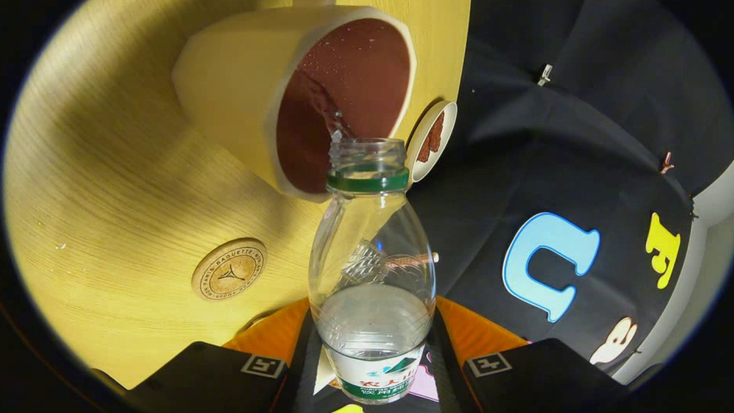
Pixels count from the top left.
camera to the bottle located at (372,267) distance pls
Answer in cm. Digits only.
9.5
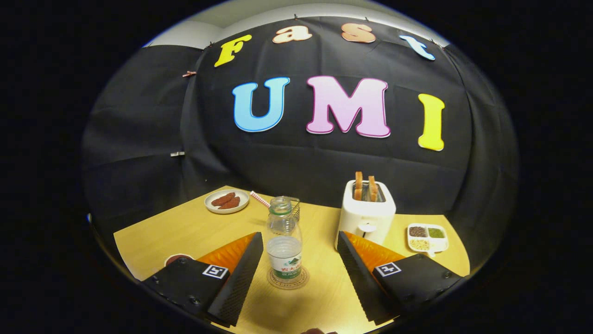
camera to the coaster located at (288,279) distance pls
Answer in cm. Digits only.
22.3
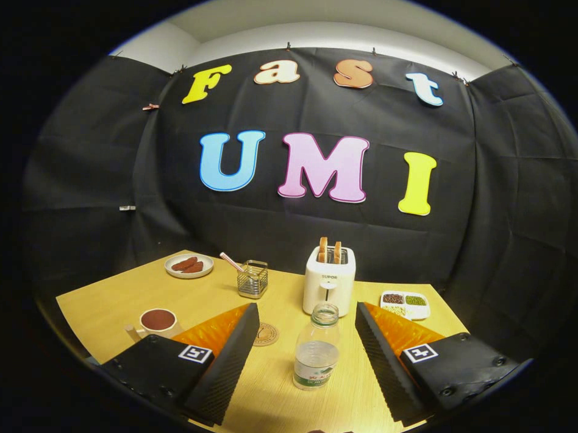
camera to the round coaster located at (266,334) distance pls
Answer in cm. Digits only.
35.9
